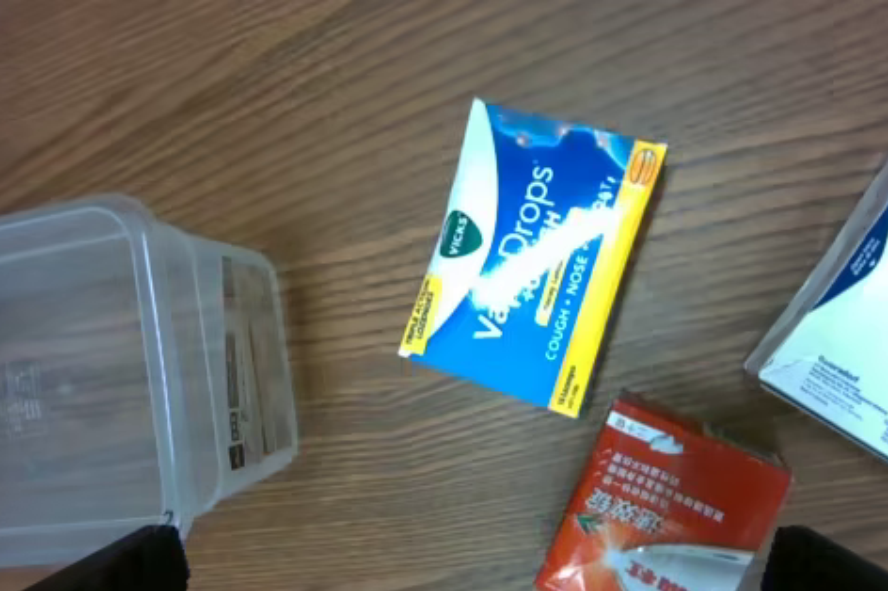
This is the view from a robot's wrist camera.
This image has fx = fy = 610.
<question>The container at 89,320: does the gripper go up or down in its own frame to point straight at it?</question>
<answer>down</answer>
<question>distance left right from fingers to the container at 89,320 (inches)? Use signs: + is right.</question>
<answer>-8.6</answer>
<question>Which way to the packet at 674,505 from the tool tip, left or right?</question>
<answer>right</answer>
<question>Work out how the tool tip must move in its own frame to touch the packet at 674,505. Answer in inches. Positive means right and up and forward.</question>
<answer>[3.1, -3.3, 4.5]</answer>
